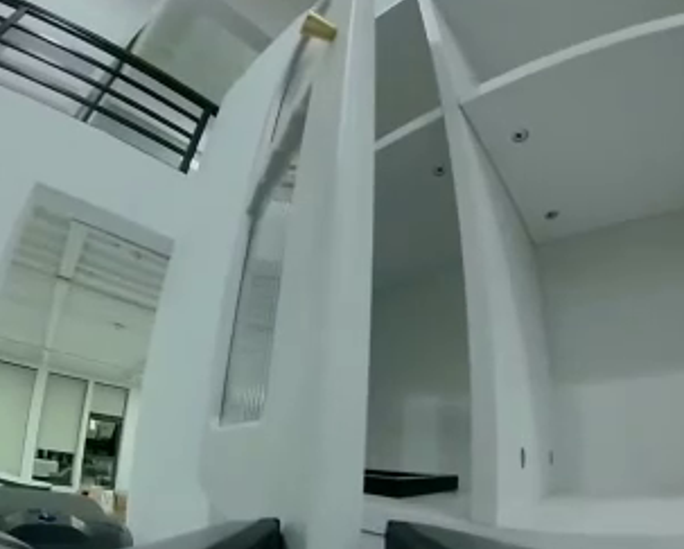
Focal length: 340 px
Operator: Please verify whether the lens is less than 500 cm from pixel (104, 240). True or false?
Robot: True
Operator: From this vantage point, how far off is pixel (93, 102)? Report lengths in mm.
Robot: About 1953 mm.
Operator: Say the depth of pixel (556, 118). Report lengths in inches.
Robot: That's 10.5 in.
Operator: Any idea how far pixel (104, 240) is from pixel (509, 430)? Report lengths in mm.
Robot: Looks like 2489 mm.
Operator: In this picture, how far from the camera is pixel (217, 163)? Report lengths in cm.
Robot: That's 179.0 cm.
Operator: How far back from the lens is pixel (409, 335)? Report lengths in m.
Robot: Looks like 0.479 m.
